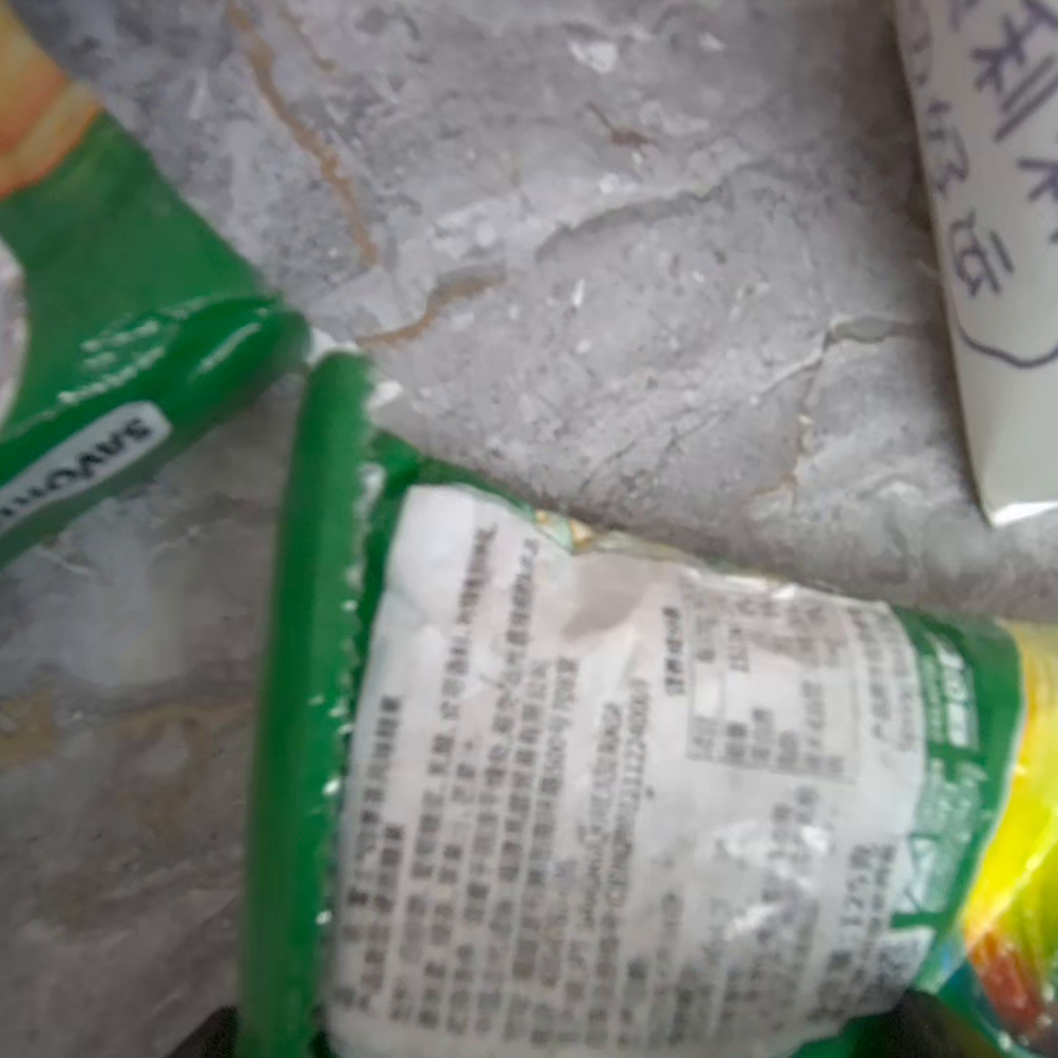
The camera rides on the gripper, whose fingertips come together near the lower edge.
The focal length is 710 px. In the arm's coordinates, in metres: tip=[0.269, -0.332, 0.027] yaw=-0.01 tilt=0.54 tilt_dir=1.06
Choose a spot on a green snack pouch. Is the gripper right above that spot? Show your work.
Green snack pouch: at (658, 806)
Spot straight below the gripper: (551, 983)
Error right in the picture ≈ 0.003 m
Error up in the picture ≈ 0.034 m
Picture right, in the arm's axes = (cos(yaw), sin(yaw)) = (cos(-0.01), sin(-0.01)) = (1.000, -0.010)
Picture up, in the arm's axes = (-sin(yaw), cos(yaw)) = (0.010, 1.000)
Move = error right · picture right + error up · picture up = 0.003 · (1.000, -0.010) + 0.034 · (0.010, 1.000) = (0.003, 0.034) m
New position = tip + move = (0.269, -0.332) + (0.003, 0.034) = (0.272, -0.298) m
Distance to move = √(0.003² + 0.034²) = 0.034 m
Lined up (within 0.02 m)? 0.034 ≥ 0.02, so no
